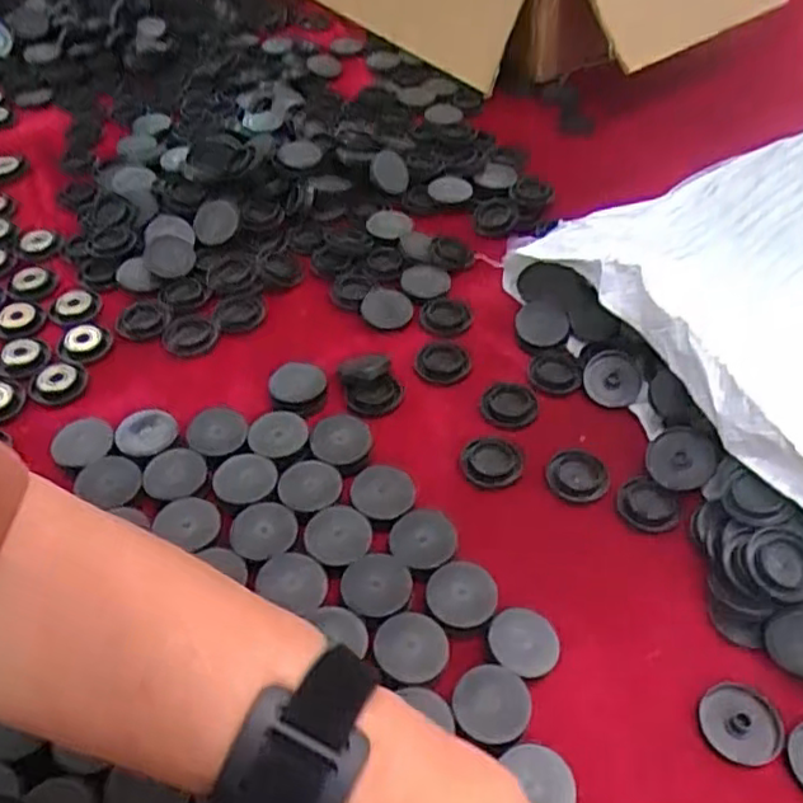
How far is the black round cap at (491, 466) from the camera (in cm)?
41.9
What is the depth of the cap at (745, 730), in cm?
33.1
